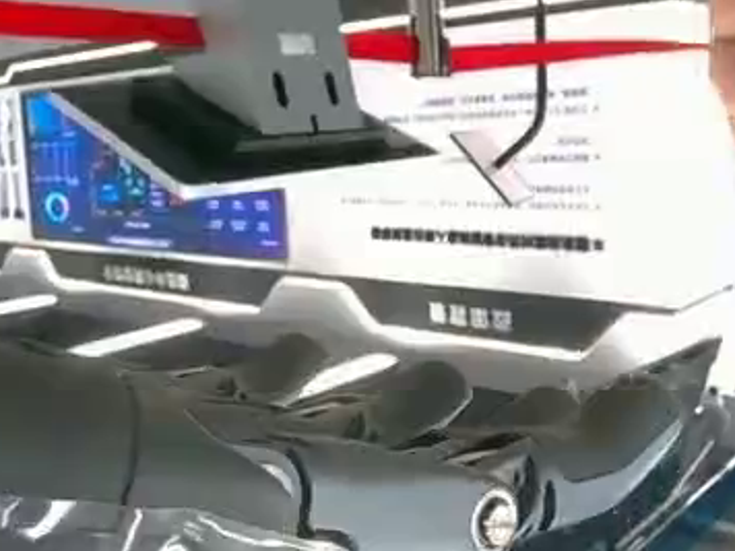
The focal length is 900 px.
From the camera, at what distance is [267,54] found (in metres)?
1.197

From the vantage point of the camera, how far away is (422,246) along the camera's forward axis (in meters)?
6.610

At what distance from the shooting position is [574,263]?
5929 mm

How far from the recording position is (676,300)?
559.4 centimetres

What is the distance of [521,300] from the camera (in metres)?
6.179

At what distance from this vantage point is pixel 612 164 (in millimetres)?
5703

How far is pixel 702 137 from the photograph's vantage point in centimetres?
568.9
